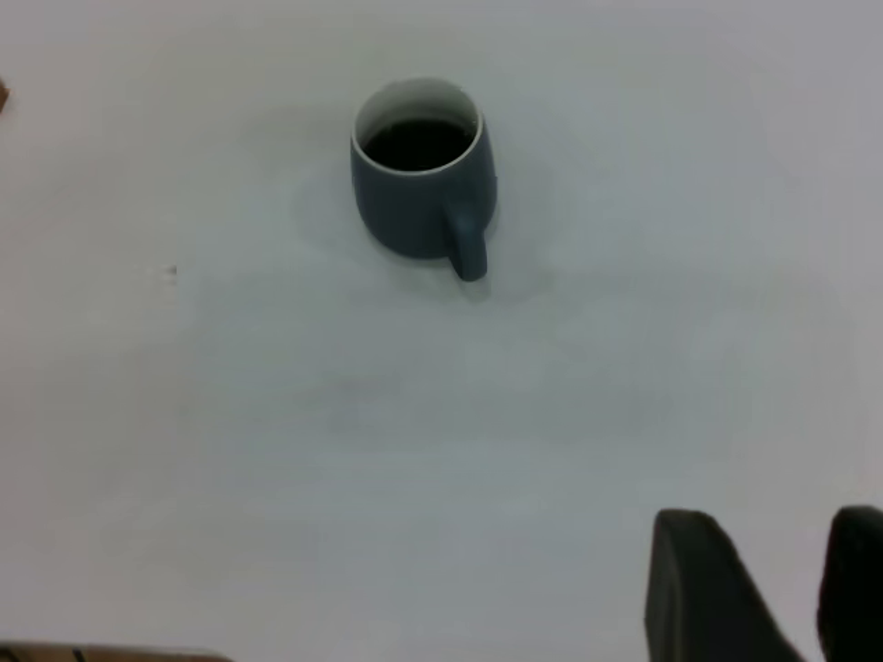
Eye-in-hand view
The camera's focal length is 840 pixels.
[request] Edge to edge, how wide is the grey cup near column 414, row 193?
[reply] roughly 9.3 cm
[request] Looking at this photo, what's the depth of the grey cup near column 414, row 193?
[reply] roughly 50.2 cm
